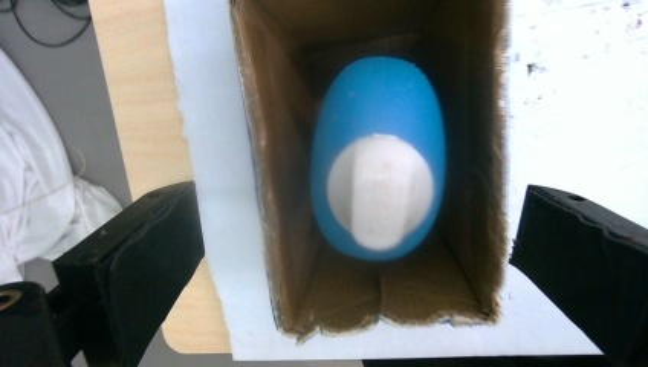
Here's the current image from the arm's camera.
Q: Farther one, the blue bottle seen at (378, 115) or the open blue cardboard box seen at (263, 190)?
A: the open blue cardboard box
Q: Give me the depth of the point at (495, 285). Use centimetres.
A: approx. 13 cm
Q: camera to the white cap seen at (379, 201) distance pls
Use centimetres.
A: approx. 9 cm
Q: Where along the depth axis is the point at (81, 31), counting from the camera, in centimetres?
A: approx. 97 cm
Q: Need depth of the point at (336, 84) from the camera. Use centimetres.
A: approx. 13 cm
